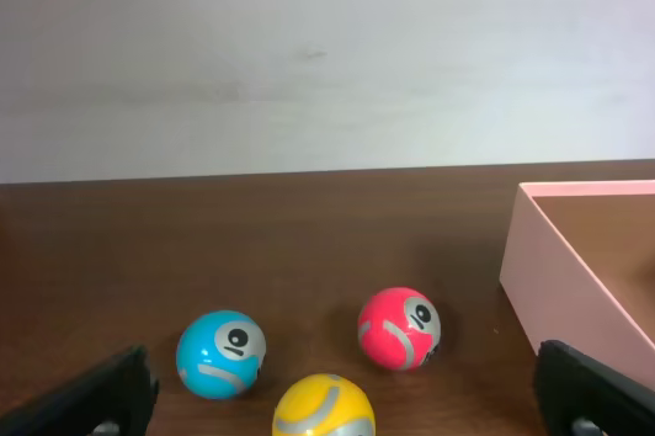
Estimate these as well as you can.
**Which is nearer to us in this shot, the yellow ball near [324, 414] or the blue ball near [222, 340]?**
the yellow ball

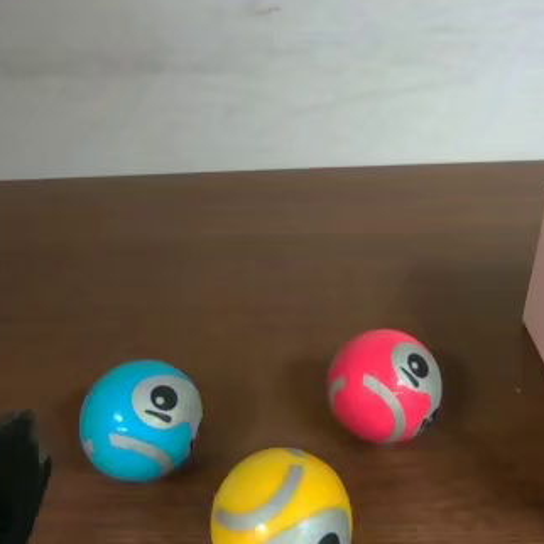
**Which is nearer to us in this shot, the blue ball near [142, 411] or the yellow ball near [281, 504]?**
the yellow ball

